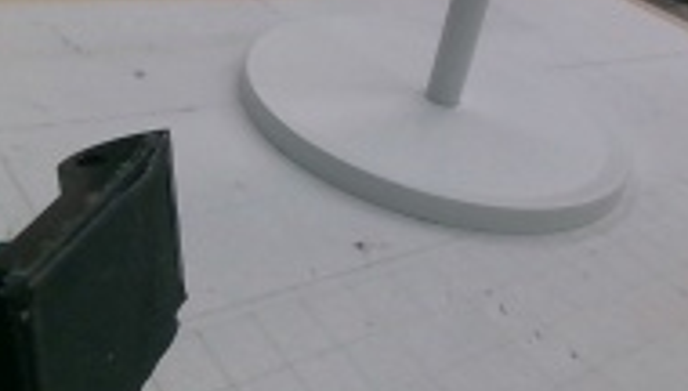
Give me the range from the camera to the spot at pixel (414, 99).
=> about 403 millimetres
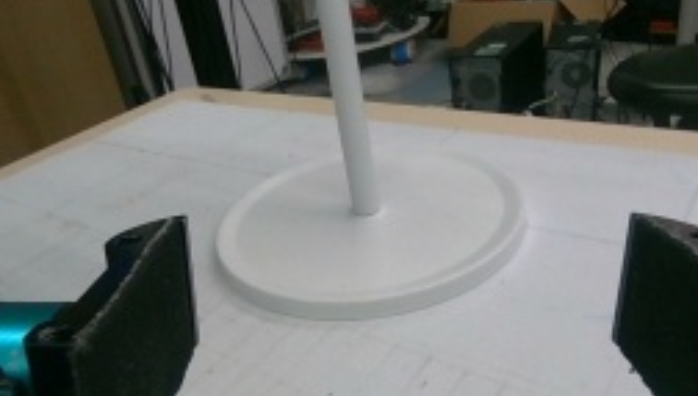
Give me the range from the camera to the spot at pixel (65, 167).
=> about 618 millimetres
